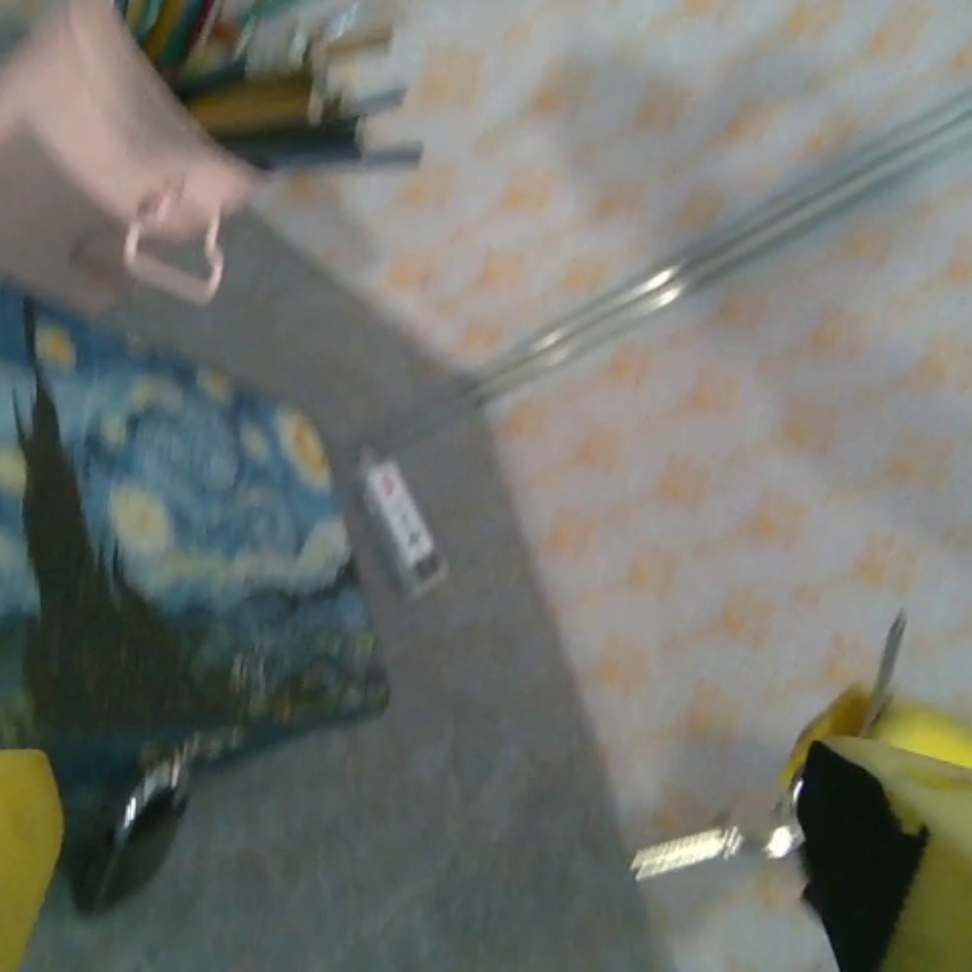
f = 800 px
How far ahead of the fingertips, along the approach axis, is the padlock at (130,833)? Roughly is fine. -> About 4 in
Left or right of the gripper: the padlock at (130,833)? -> Left
